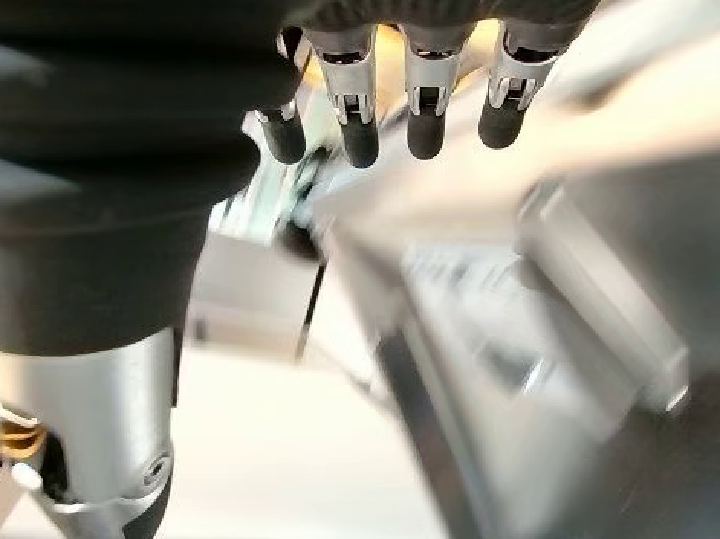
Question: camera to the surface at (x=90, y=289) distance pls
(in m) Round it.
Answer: approximately 0.07 metres

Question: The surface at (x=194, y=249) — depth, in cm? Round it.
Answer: approximately 8 centimetres

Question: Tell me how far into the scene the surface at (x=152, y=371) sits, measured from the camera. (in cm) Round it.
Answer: approximately 8 centimetres

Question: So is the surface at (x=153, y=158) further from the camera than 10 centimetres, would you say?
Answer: no

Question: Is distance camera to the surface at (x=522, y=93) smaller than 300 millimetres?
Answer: yes

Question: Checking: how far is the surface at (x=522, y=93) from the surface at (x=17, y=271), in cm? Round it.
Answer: approximately 13 centimetres

